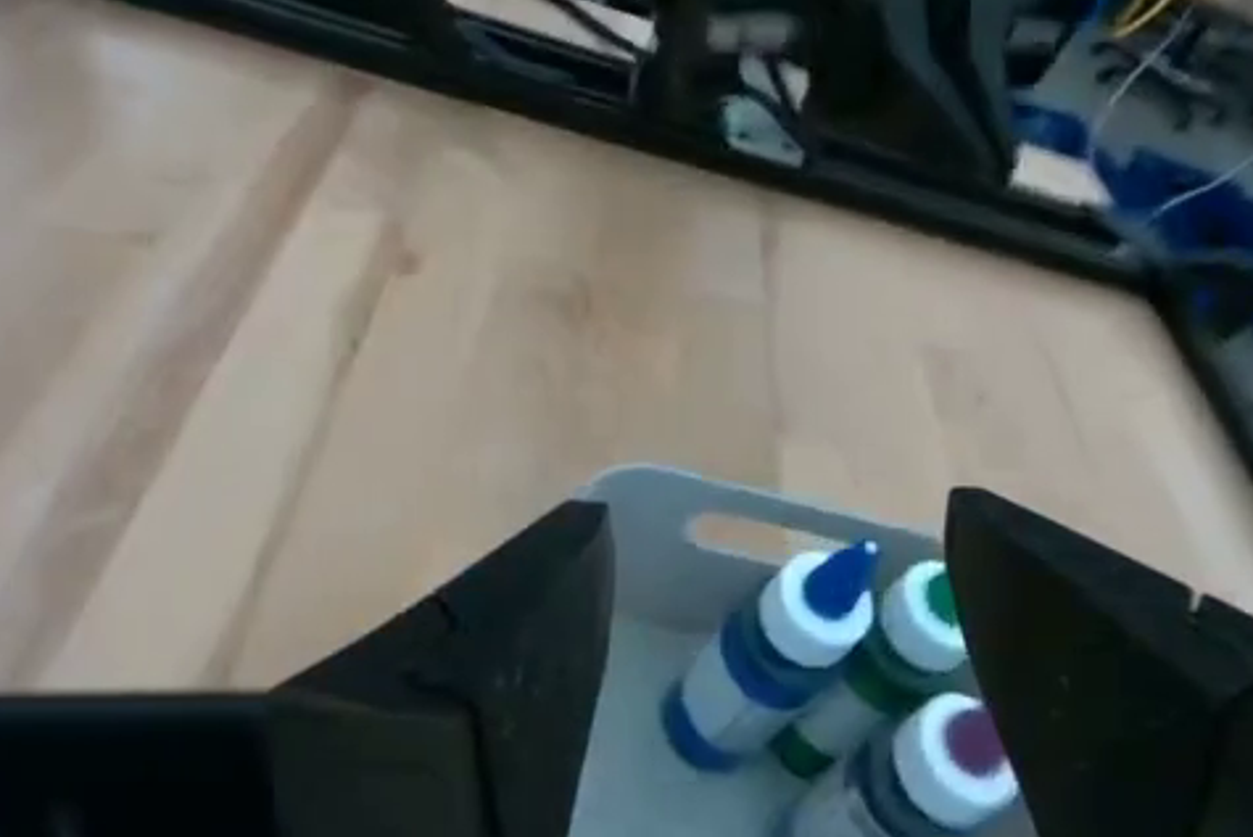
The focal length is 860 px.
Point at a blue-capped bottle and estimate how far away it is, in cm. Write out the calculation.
Pixel: (782, 645)
Edges: (737, 610), (818, 690)
Span in pixels = √((818 − 737)² + (690 − 610)²) = 114 px
Real span ≈ 3.0 cm
Depth = focal length × real span ÷ span in pixels = 860 × 3.0 ÷ 114 = 22.6 cm
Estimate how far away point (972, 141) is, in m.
0.29
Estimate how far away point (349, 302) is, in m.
0.37
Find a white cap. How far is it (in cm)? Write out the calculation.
Pixel: (921, 632)
Edges: (906, 572), (932, 671)
Span in pixels = √((932 − 906)² + (671 − 572)²) = 102 px
Real span ≈ 2.6 cm
Depth = focal length × real span ÷ span in pixels = 860 × 2.6 ÷ 102 = 21.9 cm
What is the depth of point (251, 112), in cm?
43.6
